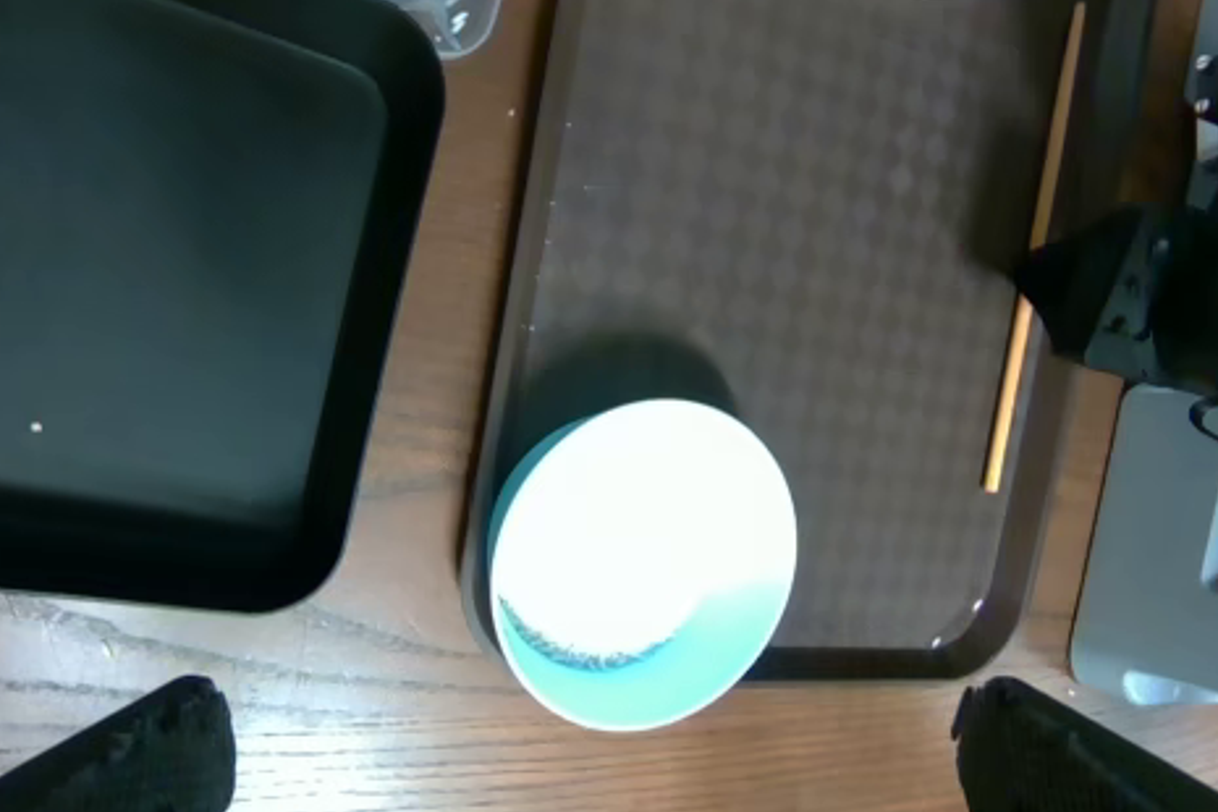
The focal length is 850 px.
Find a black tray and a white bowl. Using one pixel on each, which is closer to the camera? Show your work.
Black tray: at (95, 145), depth ≈ 25.3 cm
White bowl: at (643, 530), depth ≈ 33.4 cm
Comparison: 25.3 < 33.4
Closer: black tray
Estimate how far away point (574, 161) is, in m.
0.316
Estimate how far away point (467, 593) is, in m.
0.321
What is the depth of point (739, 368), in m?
0.357
